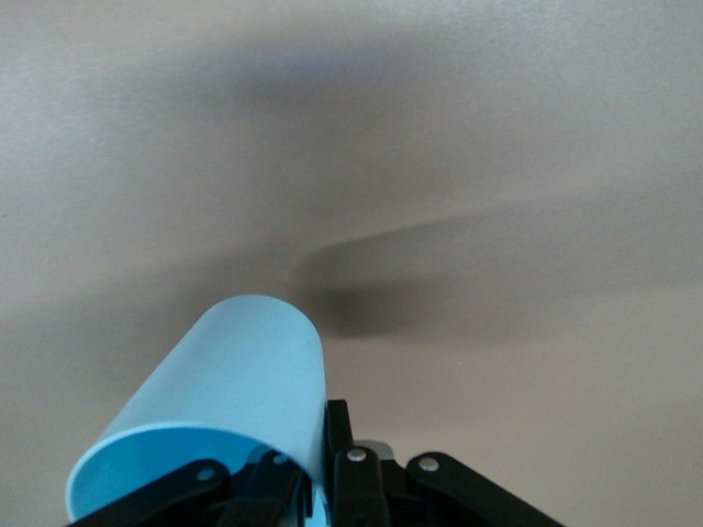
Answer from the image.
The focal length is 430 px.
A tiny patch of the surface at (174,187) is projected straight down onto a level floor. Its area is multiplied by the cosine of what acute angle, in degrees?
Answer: 0 deg
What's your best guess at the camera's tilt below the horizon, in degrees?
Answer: 62 deg
